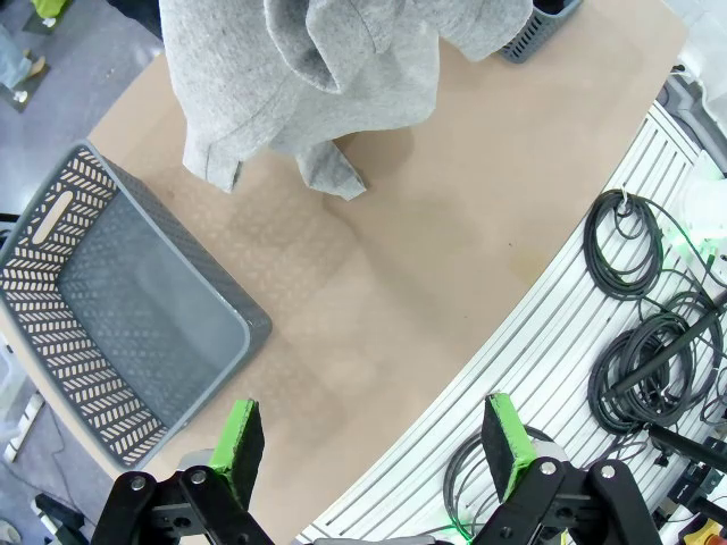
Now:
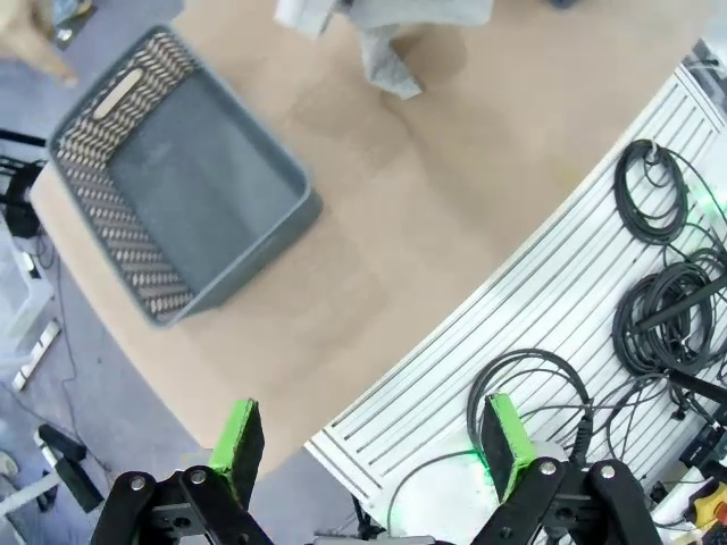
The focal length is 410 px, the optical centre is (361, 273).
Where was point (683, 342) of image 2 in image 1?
[662, 393]
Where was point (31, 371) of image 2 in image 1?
[20, 443]
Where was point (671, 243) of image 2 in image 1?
[647, 295]
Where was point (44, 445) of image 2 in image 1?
[43, 514]
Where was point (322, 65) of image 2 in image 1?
[257, 166]
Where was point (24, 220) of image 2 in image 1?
out of view
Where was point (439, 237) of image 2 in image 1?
[395, 348]
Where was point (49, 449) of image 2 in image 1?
[48, 517]
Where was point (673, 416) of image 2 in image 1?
[656, 461]
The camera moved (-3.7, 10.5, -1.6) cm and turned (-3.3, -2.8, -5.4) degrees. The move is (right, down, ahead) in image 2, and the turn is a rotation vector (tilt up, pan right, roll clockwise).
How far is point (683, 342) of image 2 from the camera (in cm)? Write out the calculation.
Match in image 1: (662, 393)
Lens distortion: too large to triangulate
Depth by eye: about 56.1 cm
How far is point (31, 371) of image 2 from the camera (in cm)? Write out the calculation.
Match in image 1: (20, 443)
Lens distortion: too large to triangulate
Depth by eye: about 144.7 cm
